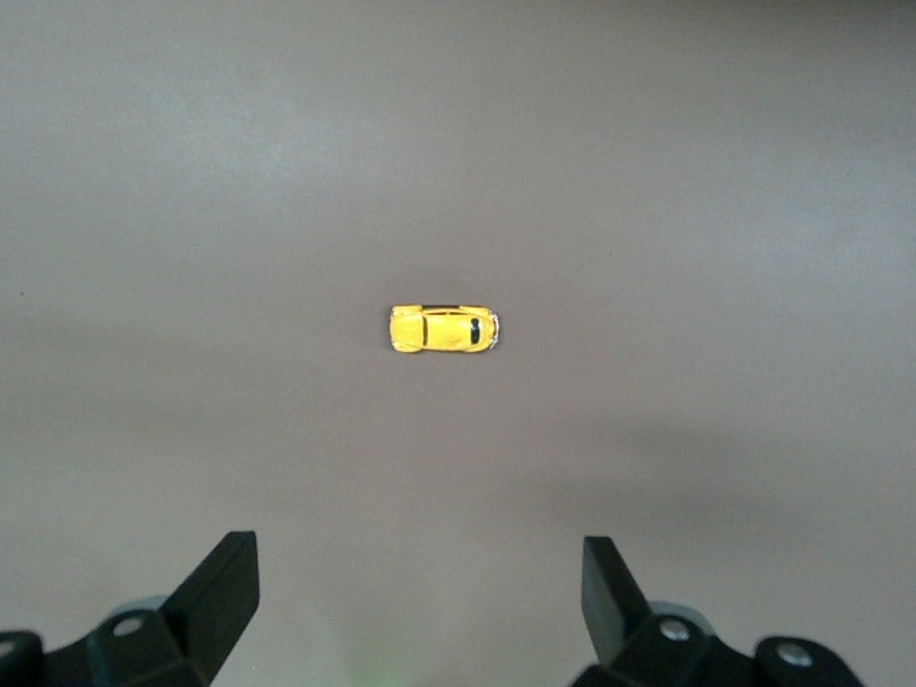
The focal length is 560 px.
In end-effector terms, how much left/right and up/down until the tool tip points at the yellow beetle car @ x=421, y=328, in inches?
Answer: left 1.0 / up 1.3
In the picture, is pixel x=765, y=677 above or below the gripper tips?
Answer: below
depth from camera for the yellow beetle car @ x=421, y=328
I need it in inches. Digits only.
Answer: 21.5
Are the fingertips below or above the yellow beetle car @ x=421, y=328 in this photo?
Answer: below
